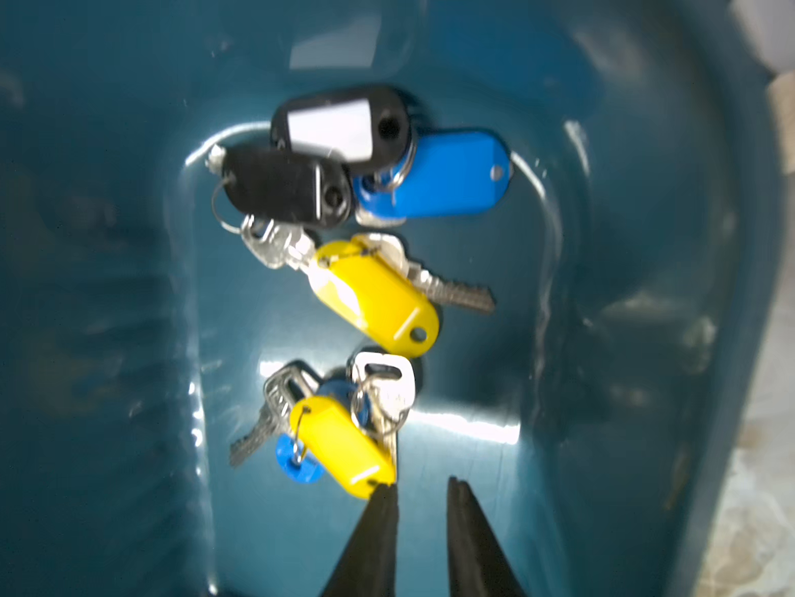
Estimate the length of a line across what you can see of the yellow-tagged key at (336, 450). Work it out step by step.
Actual size ≈ 1.9 cm
Opposite edges: (322, 465), (359, 429)
Size in pixels = √((359 - 322)² + (465 - 429)²) = 52 px
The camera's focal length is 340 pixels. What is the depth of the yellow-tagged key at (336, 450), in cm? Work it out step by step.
Depth = focal length × actual size / size in pixels = 340 × 1.9 / 52 = 12.4 cm
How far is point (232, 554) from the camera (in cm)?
15.3
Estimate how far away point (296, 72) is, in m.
0.097
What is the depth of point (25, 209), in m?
0.087
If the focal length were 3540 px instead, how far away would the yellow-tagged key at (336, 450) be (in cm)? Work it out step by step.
Depth = focal length × actual size / size in pixels = 3540 × 1.9 / 52 = 129.3 cm
